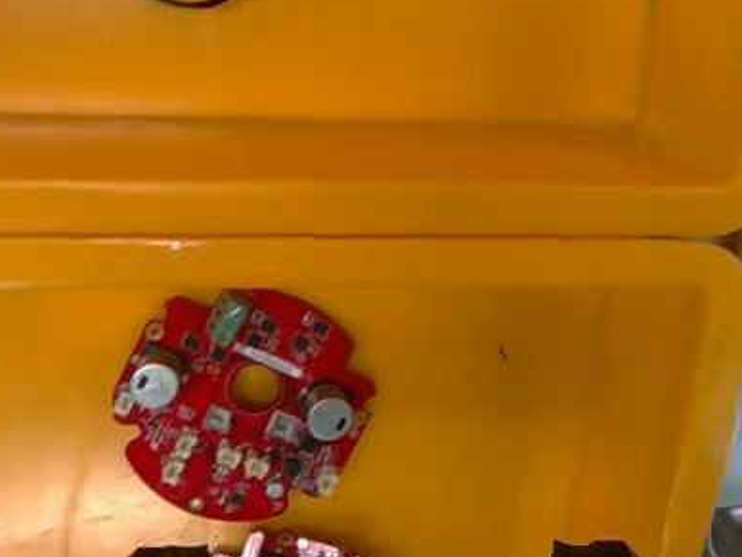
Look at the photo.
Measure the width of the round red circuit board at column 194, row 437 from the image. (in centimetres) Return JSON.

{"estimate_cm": 9.1}

